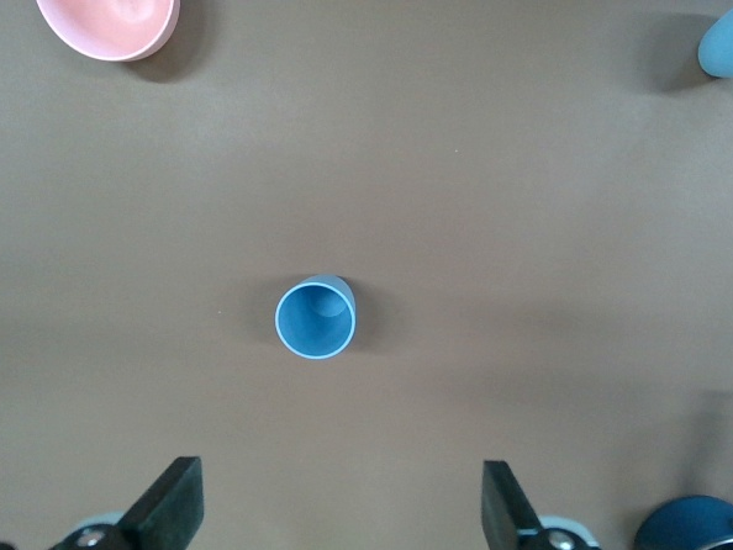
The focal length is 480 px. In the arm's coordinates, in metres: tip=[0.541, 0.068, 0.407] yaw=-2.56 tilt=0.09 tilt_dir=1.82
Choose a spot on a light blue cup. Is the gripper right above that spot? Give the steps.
Light blue cup: at (316, 313)
Where the gripper would land: (375, 277)
Gap right in the picture: about -0.072 m
Gap up in the picture: about -0.042 m
Picture right, in the arm's axes = (cos(yaw), sin(yaw)) = (cos(-2.56), sin(-2.56)) = (-0.836, -0.549)
Picture up, in the arm's axes = (-sin(yaw), cos(yaw)) = (0.549, -0.836)
Move = gap right * picture right + gap up * picture up = -0.072 * (-0.836, -0.549) + (-0.042) * (0.549, -0.836) = (0.037, 0.075) m
Target = tip + move = (0.541, 0.068) + (0.037, 0.075) = (0.578, 0.143) m
Distance to move = sqrt(0.037^2 + 0.075^2) = 0.084 m
Lined up (within 0.02 m)? 0.084 >= 0.02, so no
